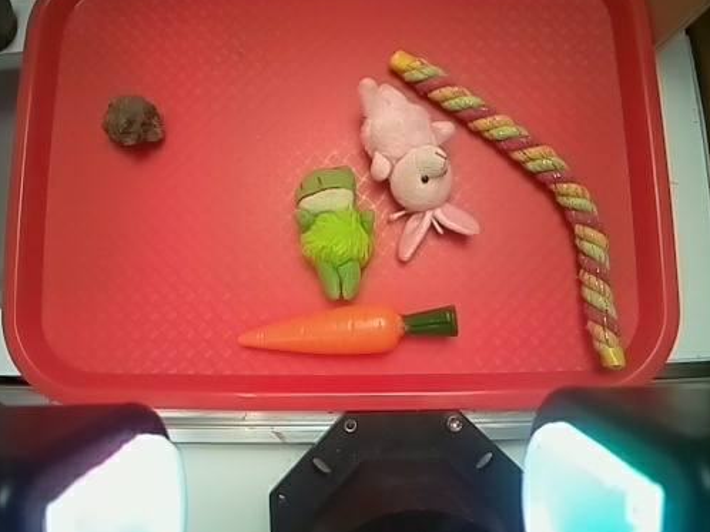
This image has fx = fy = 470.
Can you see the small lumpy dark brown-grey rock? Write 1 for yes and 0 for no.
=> 1
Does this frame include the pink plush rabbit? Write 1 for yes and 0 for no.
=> 1
